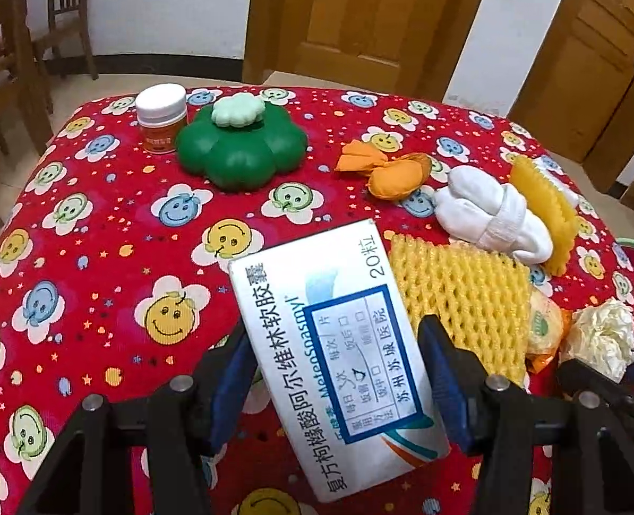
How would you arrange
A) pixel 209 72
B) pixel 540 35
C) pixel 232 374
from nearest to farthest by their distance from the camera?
pixel 232 374 → pixel 540 35 → pixel 209 72

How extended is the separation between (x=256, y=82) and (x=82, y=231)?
155.0 centimetres

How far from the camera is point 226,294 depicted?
0.163m

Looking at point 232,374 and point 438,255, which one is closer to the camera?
point 232,374

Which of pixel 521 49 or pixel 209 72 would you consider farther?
pixel 209 72

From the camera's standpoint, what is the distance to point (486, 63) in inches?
45.13

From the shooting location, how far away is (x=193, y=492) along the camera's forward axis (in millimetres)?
47

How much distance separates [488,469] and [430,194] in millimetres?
209

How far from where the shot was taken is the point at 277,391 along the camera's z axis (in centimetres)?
9.3

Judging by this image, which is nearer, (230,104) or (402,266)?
(402,266)

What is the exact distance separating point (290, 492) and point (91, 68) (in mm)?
2125

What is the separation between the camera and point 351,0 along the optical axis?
1.202 meters

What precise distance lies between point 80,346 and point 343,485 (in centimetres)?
13.6

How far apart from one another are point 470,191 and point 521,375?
0.401ft

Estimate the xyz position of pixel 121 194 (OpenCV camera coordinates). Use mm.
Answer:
(-134, -40, 191)

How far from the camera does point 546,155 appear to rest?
329 millimetres

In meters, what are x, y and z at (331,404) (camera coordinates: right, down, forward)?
(0.004, 0.045, 0.093)

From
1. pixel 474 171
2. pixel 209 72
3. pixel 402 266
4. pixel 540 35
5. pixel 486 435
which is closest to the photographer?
pixel 486 435

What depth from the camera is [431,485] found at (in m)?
0.114

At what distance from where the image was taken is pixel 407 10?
1187 mm

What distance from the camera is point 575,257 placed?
0.216 m

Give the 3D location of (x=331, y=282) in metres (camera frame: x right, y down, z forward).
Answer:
(0.004, 0.008, 0.100)

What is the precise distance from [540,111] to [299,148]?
1943 mm
